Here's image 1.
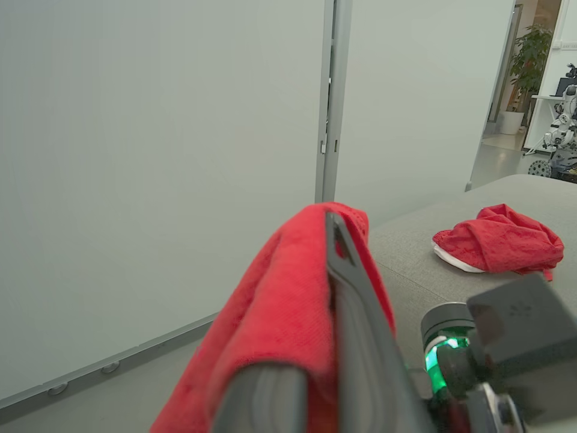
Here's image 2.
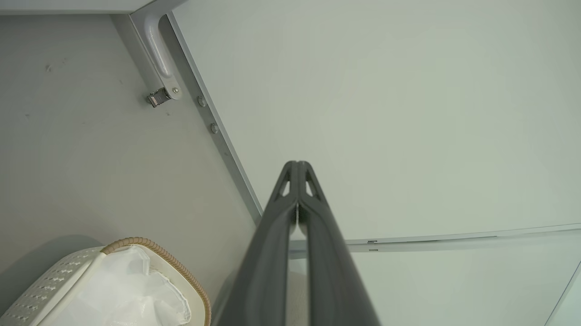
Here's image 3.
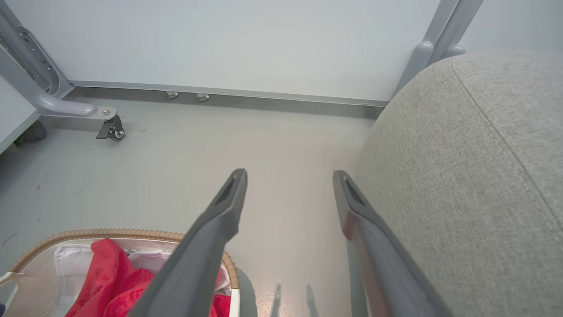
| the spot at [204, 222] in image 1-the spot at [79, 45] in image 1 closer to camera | the spot at [79, 45] in image 1 |
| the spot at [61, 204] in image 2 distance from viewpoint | 34.4 cm |
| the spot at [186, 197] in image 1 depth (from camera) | 60.4 cm |
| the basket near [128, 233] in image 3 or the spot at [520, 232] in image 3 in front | the spot at [520, 232] in image 3 |
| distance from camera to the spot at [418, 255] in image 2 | 82.5 cm |
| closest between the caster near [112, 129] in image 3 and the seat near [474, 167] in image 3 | the seat |
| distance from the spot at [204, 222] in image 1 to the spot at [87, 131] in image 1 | 26.4 cm |
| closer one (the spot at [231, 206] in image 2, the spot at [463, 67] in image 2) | the spot at [463, 67] in image 2 |
